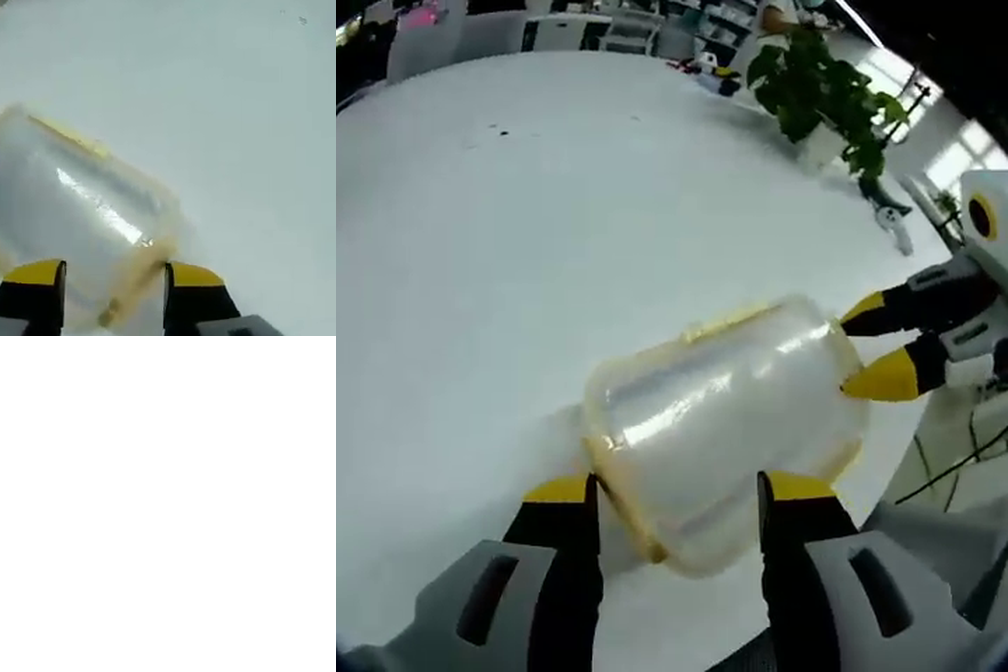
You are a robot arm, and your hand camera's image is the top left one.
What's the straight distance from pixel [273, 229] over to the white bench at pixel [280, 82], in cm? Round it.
About 17 cm.
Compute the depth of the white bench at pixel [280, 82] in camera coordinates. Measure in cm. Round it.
It's about 26 cm away.
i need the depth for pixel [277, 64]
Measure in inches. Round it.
Pixel [277, 64] sits about 11 in away.
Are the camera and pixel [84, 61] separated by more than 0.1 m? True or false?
True.
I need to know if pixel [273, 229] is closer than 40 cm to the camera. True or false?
True.
